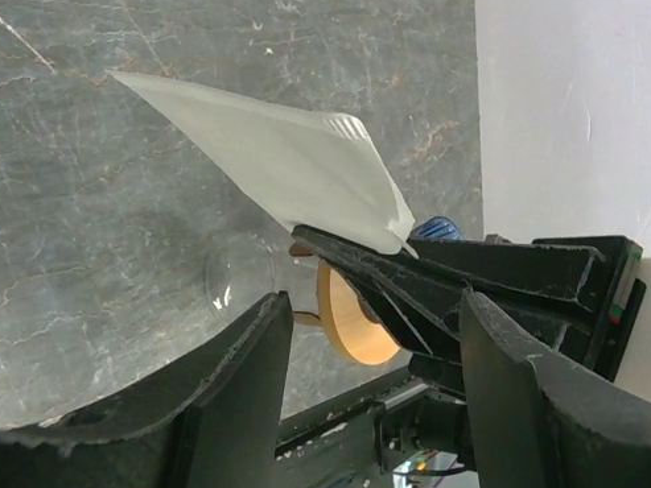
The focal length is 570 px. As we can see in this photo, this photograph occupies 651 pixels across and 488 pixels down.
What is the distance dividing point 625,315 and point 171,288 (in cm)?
34.9

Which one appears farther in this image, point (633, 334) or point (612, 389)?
point (633, 334)

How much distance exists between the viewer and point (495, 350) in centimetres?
9.8

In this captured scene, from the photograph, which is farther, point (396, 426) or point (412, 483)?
point (412, 483)

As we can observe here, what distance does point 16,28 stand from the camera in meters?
0.369

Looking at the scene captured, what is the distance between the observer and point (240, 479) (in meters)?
0.092

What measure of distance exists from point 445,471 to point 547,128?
1.866 feet

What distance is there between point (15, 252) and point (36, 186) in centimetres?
4.3

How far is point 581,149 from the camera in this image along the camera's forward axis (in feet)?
2.906

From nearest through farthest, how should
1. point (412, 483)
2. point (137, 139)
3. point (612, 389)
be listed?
1. point (612, 389)
2. point (137, 139)
3. point (412, 483)

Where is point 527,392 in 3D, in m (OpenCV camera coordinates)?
(0.029, 0.021, 0.079)

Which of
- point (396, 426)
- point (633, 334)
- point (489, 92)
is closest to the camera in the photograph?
point (633, 334)

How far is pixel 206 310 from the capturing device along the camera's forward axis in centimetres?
48.6

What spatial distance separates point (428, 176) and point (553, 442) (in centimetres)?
74.5

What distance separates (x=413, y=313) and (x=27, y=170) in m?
0.273

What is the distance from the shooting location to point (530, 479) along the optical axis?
2.97 inches

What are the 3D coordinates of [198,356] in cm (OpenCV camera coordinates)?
(-2.1, 1.9, 10.0)

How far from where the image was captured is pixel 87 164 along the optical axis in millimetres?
406

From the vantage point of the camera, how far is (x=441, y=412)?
70.8cm

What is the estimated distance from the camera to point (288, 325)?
137 millimetres

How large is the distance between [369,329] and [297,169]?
22.1 cm

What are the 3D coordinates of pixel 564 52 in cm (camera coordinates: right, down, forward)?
(39.4, -31.7, 89.4)

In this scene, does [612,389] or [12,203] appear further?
[12,203]
